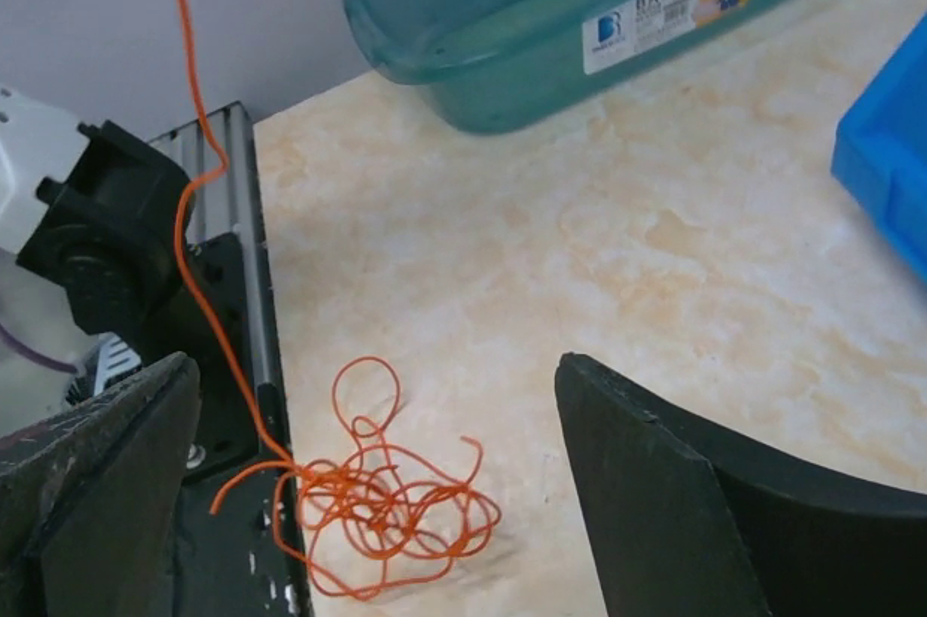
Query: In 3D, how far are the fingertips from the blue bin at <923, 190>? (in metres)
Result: 0.258
